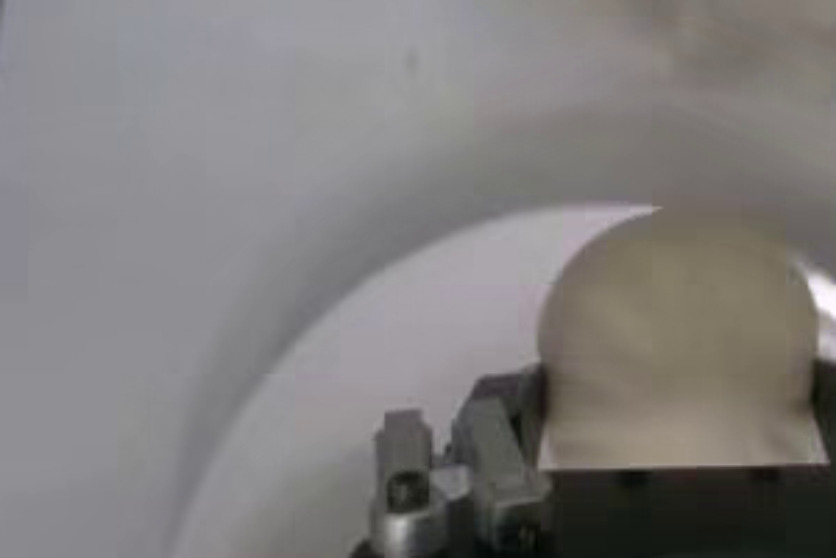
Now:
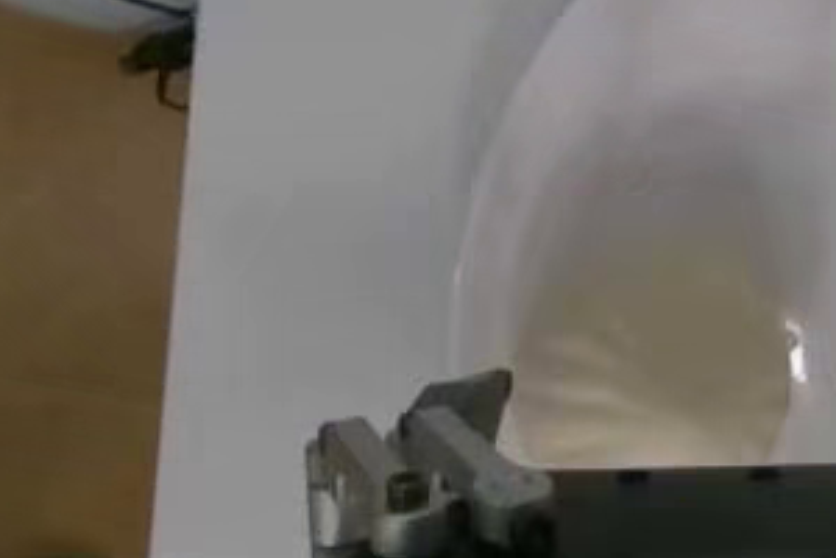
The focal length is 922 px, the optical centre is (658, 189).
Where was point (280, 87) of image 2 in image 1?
[11, 469]
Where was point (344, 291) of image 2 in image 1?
out of view
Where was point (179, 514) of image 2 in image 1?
out of view
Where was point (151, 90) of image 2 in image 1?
out of view
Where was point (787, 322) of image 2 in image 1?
out of view
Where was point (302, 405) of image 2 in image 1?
out of view
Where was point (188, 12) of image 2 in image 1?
out of view
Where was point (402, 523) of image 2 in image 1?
on the gripper
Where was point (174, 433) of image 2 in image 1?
out of view
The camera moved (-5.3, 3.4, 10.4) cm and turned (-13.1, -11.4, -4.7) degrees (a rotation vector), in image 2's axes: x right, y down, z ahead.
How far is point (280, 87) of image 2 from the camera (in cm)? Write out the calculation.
Same point in image 1: (11, 469)
Lens distortion: too large to triangulate
Estimated depth: about 28.2 cm
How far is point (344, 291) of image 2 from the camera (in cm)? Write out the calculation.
Same point in image 1: out of view, so can't triangulate
Estimated depth: about 28.4 cm
